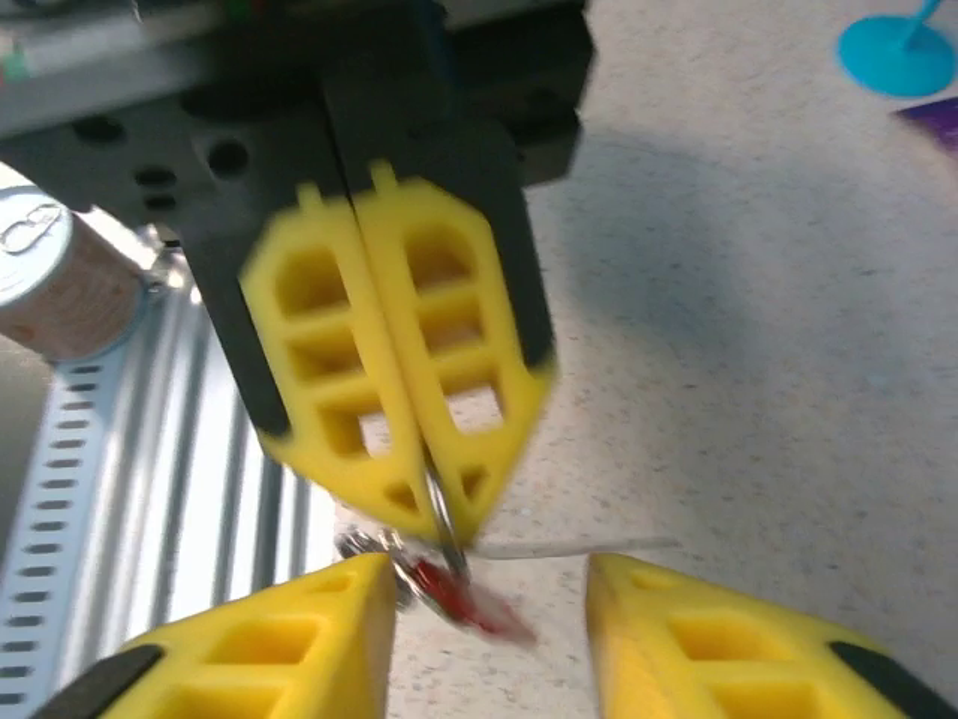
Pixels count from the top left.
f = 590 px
**How far should I advance the hand so its fingertips are level with the can?**
Around 0.210 m forward.

**How far must the arm move sideways so the gripper is aligned with the can?**
About 0.211 m left.

